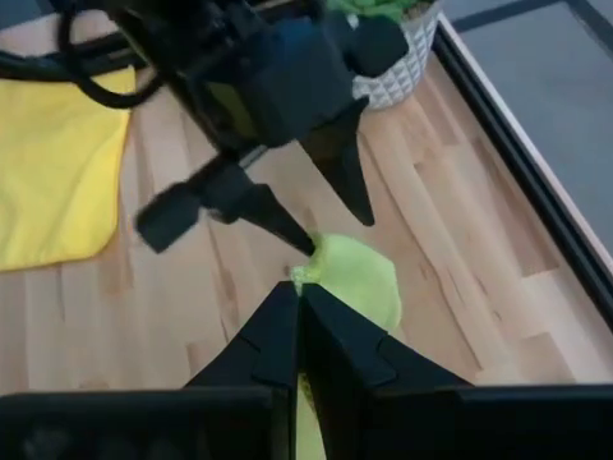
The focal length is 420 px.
depth check: the spot at pixel (116, 363) beyond the spot at pixel (581, 90)? Reply YES or NO.
=> NO
With the spot at pixel (295, 196) as zero, what's the depth of the spot at pixel (553, 60)? Report lengths in meters. Just the number.
=> 1.137
Depth to the spot at pixel (203, 59), please. Report lengths in meters. Just the number.
=> 0.194
So how far away from us is the spot at pixel (568, 268) in this picture? Report lengths in meters. Just the number.
=> 0.448
Distance of the spot at pixel (544, 188) from the lens? Report lengths in meters. Just the number.
=> 0.471
